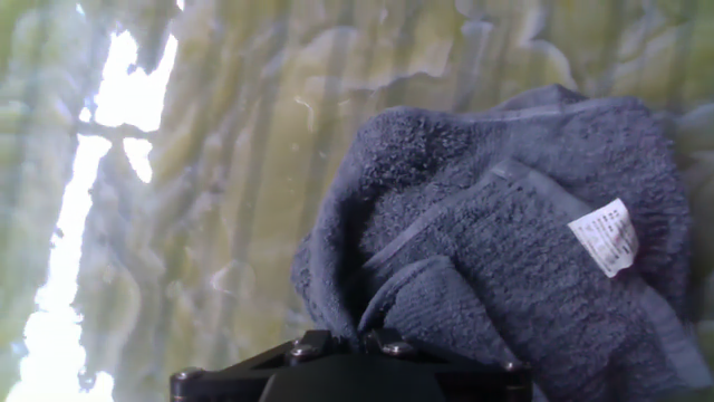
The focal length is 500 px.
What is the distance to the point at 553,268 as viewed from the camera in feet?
0.712

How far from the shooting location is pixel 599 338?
0.221 m

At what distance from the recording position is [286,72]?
1.081 feet

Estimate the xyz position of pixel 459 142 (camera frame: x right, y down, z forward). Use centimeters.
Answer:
(4.8, -2.6, 24.4)

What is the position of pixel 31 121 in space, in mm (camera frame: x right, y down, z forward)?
(-236, -54, 364)

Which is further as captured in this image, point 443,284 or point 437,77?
point 437,77

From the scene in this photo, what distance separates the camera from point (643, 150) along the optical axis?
23.6 cm

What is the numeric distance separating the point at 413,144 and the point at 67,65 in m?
0.272

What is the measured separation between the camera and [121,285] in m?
0.345

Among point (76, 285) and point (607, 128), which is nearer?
point (607, 128)

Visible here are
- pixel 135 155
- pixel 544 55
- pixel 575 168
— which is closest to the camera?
pixel 575 168

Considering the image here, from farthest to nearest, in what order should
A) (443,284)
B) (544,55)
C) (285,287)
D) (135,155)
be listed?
(135,155), (285,287), (544,55), (443,284)

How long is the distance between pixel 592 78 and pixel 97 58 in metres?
0.327

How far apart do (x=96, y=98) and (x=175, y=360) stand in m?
0.188

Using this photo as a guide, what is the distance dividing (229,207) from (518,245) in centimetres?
19.2

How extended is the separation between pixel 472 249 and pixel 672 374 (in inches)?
4.25

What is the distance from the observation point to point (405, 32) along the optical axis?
31.6 centimetres

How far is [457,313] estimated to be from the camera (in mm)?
195

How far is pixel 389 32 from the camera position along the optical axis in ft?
1.044

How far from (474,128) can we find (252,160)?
153mm

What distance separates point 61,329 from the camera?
353 millimetres

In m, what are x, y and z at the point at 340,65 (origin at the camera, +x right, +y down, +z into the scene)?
(-0.013, -0.084, 0.323)

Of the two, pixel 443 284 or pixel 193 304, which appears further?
pixel 193 304
